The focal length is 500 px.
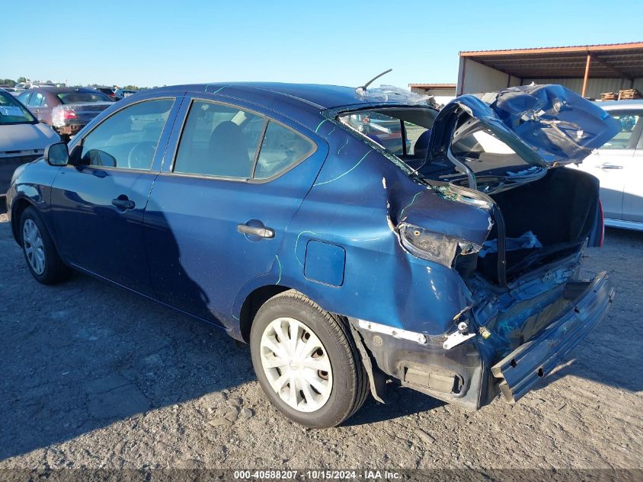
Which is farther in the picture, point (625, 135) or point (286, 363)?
point (625, 135)

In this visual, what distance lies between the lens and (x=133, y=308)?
413 cm

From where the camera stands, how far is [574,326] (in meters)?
2.68

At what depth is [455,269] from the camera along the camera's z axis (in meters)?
2.14

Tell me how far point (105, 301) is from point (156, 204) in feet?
5.05

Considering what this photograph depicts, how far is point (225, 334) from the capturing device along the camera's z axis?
376 centimetres

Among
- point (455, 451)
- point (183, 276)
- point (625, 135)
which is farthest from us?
point (625, 135)

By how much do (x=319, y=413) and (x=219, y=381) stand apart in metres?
0.83

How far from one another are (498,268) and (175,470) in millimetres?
1833

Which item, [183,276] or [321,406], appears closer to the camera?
[321,406]

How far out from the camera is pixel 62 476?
93.5 inches

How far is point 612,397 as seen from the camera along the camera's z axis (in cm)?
299

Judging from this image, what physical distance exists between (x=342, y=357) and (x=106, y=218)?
2.10m

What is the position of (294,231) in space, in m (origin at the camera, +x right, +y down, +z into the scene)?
(-0.13, -0.05, 2.49)

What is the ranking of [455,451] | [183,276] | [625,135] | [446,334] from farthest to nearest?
1. [625,135]
2. [183,276]
3. [455,451]
4. [446,334]

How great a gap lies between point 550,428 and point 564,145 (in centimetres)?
153

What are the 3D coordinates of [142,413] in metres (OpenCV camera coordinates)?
(-1.02, 0.98, 2.84)

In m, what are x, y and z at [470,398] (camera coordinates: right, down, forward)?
(0.66, 0.70, 2.21)

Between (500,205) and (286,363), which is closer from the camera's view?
(286,363)

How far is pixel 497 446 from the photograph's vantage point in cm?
259

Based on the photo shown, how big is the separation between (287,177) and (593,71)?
26.5 meters

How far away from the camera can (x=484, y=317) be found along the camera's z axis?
2.27 meters

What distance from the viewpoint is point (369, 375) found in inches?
95.3
